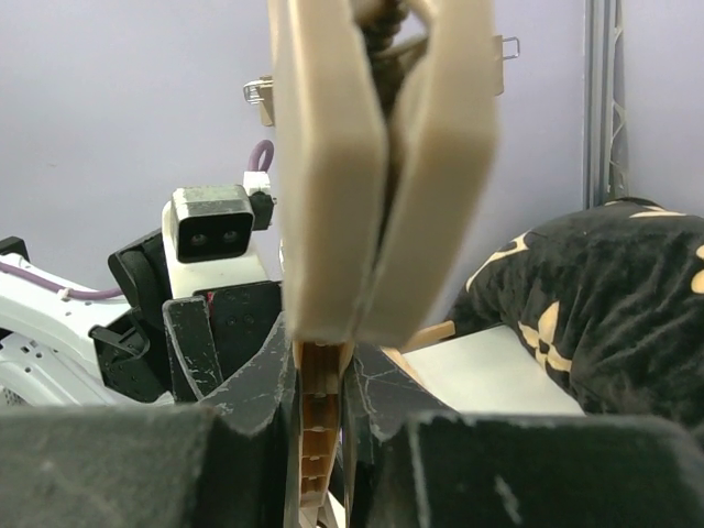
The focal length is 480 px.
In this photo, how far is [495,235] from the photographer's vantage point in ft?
2.858

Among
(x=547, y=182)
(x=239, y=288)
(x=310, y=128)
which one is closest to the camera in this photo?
(x=310, y=128)

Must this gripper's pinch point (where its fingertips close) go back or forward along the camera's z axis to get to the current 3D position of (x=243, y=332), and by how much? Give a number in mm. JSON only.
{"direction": "forward", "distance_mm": 111}

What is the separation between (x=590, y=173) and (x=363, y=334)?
0.885 meters

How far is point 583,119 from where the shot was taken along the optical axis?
822 mm

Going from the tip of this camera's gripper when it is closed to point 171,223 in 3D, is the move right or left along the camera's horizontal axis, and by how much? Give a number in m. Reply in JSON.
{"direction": "left", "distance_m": 0.091}

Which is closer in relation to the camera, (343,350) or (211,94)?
(343,350)

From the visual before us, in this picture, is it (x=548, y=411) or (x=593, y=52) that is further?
(x=593, y=52)

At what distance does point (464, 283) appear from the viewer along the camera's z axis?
2.913 feet

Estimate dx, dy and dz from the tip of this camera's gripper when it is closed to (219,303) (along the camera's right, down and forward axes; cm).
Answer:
(-6.4, 0.4, 11.1)

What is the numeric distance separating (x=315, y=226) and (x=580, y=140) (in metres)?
0.891

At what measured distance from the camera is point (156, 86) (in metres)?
0.651

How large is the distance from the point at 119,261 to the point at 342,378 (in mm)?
279

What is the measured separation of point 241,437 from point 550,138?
88.9 cm

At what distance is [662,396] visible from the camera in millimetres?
506

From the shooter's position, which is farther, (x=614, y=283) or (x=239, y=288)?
(x=614, y=283)

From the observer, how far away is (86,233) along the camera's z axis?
27.58 inches

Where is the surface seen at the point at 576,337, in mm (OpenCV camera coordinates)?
(288, 94, 624)

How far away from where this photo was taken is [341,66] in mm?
66

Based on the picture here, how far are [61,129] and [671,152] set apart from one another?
903 millimetres

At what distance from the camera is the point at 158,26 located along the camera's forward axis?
62.7cm

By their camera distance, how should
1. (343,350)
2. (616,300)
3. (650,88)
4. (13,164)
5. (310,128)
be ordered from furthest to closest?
1. (650,88)
2. (13,164)
3. (616,300)
4. (343,350)
5. (310,128)

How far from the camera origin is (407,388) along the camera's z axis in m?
0.086

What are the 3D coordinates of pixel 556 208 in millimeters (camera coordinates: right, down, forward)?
(368, -100, 878)

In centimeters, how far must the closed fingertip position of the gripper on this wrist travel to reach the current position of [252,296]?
12.7

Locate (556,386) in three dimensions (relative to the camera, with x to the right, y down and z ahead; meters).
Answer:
(0.293, 0.177, 0.699)

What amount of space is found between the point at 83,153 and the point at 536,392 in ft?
2.420
